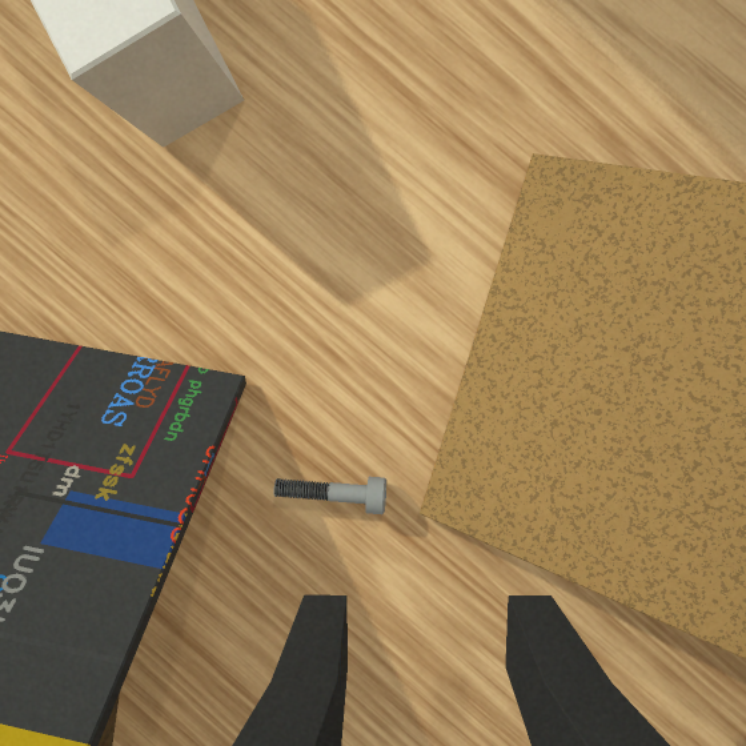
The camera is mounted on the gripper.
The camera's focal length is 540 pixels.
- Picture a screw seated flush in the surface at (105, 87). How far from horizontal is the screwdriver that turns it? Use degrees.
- 0°
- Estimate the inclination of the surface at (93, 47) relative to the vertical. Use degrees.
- 90°
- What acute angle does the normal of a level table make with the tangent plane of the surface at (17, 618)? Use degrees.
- 47°
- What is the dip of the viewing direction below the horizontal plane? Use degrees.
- 84°
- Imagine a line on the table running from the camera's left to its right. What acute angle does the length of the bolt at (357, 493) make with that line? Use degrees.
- 3°
